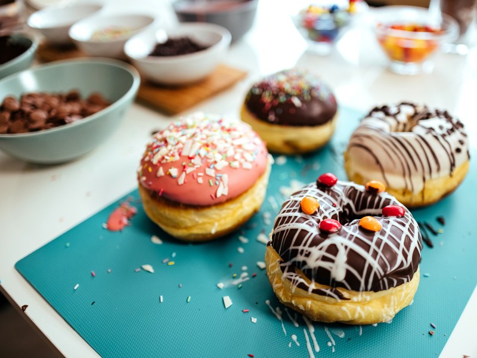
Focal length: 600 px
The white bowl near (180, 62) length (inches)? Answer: 4.6 inches.
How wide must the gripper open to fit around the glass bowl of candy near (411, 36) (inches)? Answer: 3.9 inches.
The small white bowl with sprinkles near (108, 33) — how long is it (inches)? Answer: 4.2 inches.
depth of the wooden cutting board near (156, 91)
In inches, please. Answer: 27.9 inches.
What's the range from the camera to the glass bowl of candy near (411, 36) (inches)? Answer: 27.9 inches.
